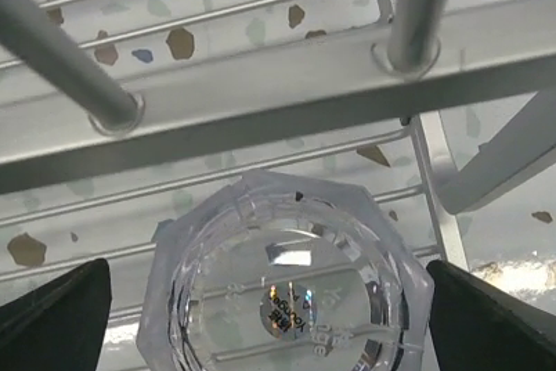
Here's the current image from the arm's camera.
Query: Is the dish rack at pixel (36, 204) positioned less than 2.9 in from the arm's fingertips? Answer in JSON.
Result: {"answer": false}
